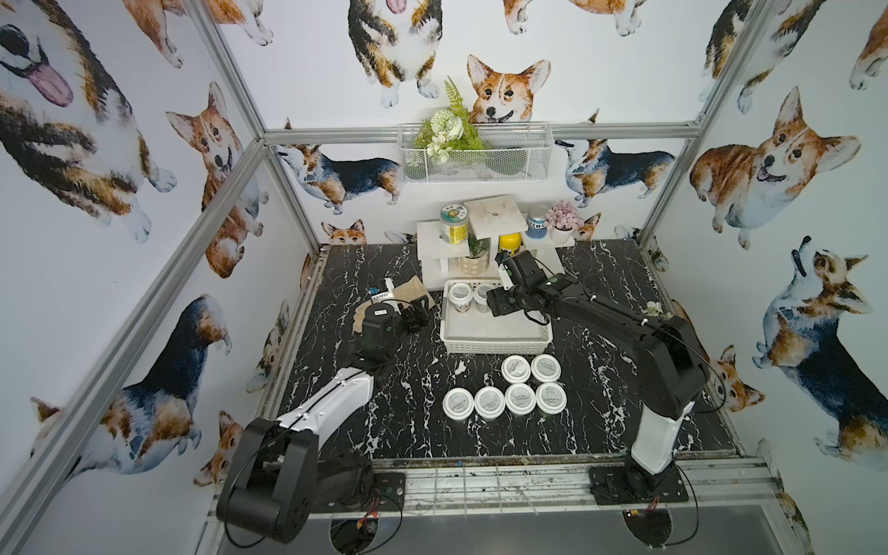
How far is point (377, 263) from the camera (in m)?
1.195
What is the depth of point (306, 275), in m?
1.213
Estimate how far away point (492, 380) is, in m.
0.917
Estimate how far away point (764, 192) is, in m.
0.786
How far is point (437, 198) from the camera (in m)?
1.117
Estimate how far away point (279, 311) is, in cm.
104.1
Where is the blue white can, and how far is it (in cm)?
(537, 214), 97.7 cm
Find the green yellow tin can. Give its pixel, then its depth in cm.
(454, 217), 96.6 cm
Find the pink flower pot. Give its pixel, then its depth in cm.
(563, 219), 93.8 cm
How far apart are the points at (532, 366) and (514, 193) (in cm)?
55.7
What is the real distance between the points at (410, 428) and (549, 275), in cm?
50.0
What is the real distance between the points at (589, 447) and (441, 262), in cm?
64.9
